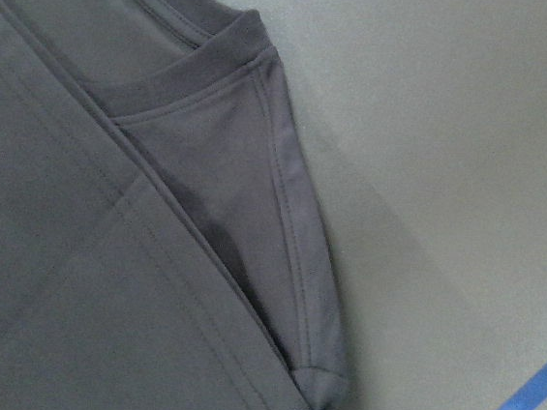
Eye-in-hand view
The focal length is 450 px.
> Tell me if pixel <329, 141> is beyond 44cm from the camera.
No.
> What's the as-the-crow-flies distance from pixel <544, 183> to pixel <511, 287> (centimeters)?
~5cm.
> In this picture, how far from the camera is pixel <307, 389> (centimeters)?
~18cm.
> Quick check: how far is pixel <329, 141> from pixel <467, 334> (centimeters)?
~10cm.
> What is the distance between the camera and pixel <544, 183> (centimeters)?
~19cm.
